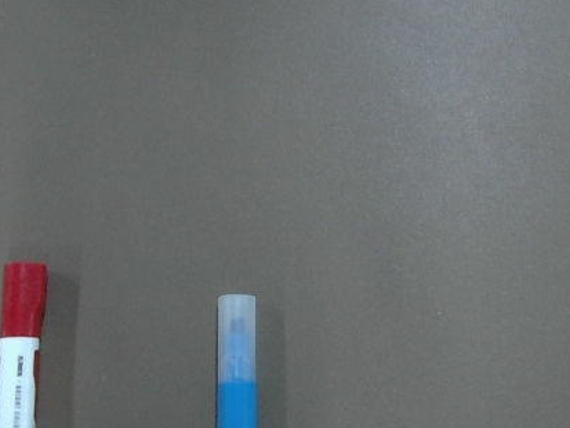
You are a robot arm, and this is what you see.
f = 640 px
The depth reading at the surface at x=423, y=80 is 0.30m.
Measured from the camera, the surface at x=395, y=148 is 0.29m away.
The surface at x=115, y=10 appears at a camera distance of 0.31m.
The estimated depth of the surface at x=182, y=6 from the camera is 0.31m.
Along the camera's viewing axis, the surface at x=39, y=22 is 0.31m out.
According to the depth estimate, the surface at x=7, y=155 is 0.30m from the camera.
